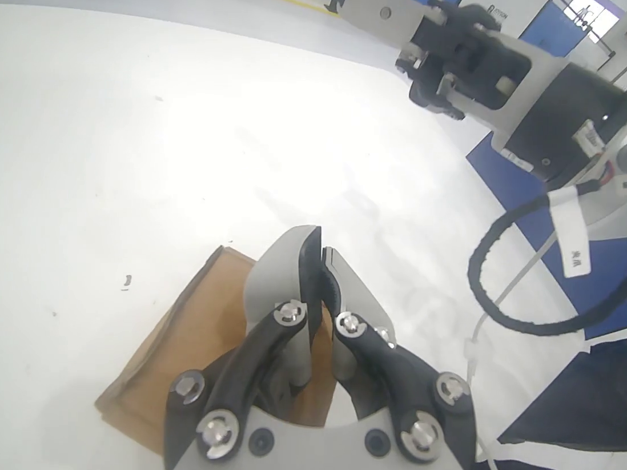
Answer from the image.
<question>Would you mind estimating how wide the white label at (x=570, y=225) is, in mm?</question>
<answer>12 mm</answer>
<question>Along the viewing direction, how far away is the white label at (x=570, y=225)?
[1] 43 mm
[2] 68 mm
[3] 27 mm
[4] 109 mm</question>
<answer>4</answer>
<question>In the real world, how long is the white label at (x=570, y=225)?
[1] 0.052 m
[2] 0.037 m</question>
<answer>2</answer>
